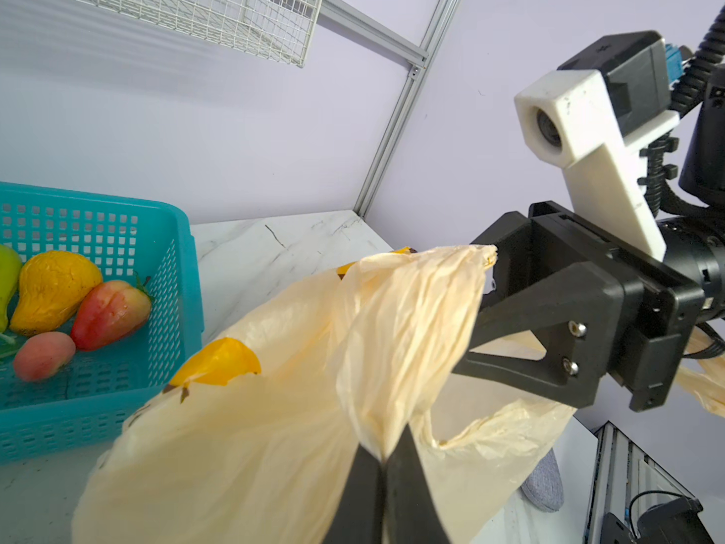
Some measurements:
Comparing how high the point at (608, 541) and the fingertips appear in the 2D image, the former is lower.
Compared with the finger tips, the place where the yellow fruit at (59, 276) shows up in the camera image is higher.
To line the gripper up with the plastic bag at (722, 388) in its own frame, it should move 18 centimeters to the right and 6 centimeters down.
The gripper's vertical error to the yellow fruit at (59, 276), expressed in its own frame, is 10 centimeters down.
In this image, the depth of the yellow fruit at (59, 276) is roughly 34 centimeters.
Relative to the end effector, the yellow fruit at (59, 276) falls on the left.
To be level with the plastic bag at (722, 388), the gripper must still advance 7 centimeters.
